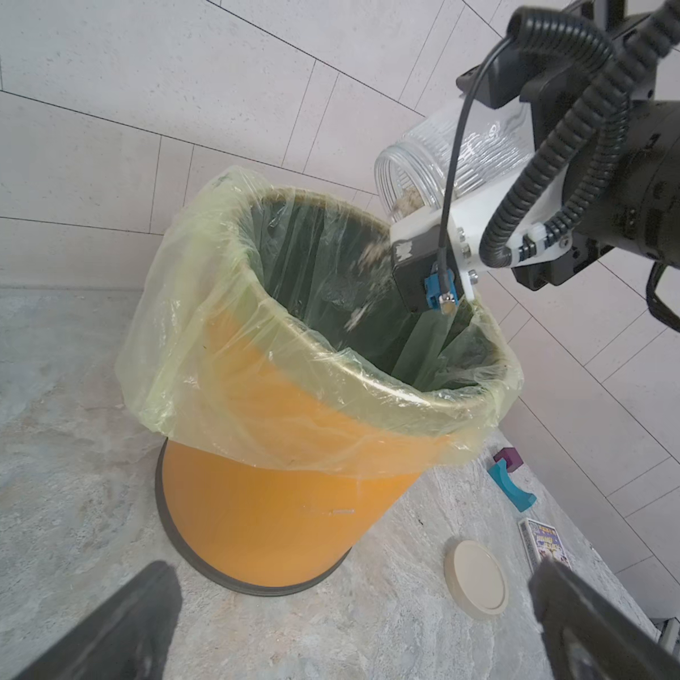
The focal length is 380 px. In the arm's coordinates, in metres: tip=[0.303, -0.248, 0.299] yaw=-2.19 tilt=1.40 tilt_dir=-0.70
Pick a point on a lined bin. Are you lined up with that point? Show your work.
Lined bin: pixel (276, 495)
Where the gripper would land if it went straight down: below the image
Error right in the image ≈ 0.007 m
Error up in the image ≈ 0.103 m
Image right, in the arm's axes = (cos(yaw), sin(yaw)) = (cos(-2.19), sin(-2.19)) = (-0.580, -0.814)
Image up, in the arm's axes = (-sin(yaw), cos(yaw)) = (0.814, -0.580)
Move = error right × image right + error up × image up = 0.007 × (-0.580, -0.814) + 0.103 × (0.814, -0.580) = (0.080, -0.065) m
Goal = tip + move = (0.303, -0.248) + (0.080, -0.065) = (0.383, -0.313) m
Distance to move = √(0.080² + (-0.065)²) = 0.103 m
Lined up (within 0.02 m)? 0.103 ≥ 0.02, so no
